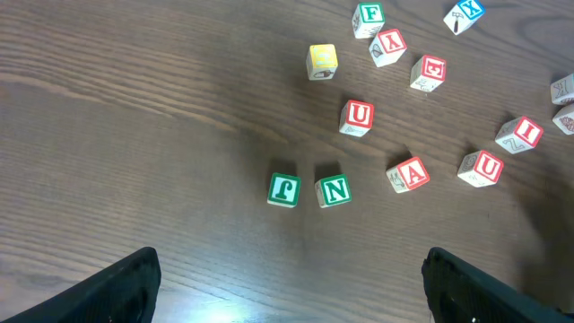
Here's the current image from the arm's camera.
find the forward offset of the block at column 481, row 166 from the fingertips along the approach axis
23 cm
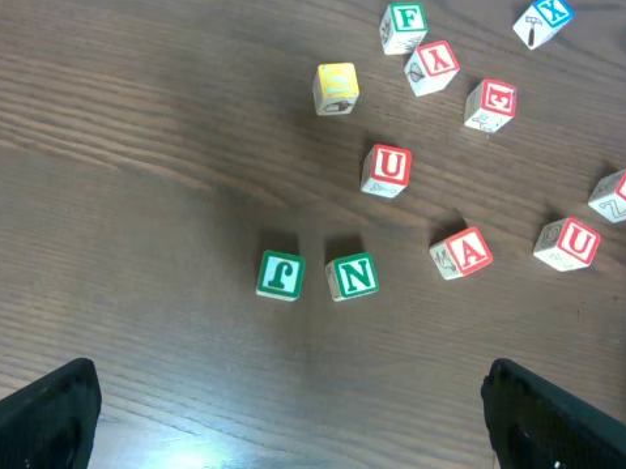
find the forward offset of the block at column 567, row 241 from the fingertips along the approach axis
23 cm
